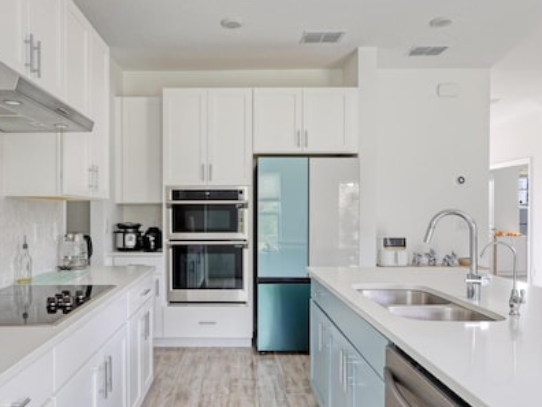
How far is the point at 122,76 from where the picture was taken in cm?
449

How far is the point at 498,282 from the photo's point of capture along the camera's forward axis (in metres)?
2.46

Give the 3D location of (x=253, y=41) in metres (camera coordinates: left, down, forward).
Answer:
(0.15, -1.33, 3.81)

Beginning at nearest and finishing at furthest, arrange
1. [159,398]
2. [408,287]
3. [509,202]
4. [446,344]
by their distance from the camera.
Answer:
1. [446,344]
2. [408,287]
3. [159,398]
4. [509,202]

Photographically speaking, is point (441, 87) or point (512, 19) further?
point (441, 87)

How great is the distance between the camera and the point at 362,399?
1729 mm

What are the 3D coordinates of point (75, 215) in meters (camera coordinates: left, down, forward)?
(1.85, 0.12, 4.15)

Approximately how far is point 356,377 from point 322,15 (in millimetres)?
2575

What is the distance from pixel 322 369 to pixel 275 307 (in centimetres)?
144

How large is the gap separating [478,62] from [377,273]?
2.80 metres

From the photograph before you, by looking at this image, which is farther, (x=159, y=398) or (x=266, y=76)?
(x=266, y=76)

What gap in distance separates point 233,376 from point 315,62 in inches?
115

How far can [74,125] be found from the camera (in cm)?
202

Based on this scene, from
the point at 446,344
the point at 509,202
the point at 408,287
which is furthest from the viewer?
the point at 509,202

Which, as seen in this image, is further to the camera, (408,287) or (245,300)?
(245,300)

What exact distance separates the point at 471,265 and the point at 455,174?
2.84 m

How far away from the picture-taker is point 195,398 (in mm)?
2950

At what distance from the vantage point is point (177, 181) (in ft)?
13.1

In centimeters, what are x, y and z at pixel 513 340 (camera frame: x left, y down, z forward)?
(-69, 39, 135)

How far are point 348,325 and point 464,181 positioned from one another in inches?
128

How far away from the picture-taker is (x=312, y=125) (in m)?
4.11

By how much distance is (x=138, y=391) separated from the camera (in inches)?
98.1

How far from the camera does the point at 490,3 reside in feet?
10.8
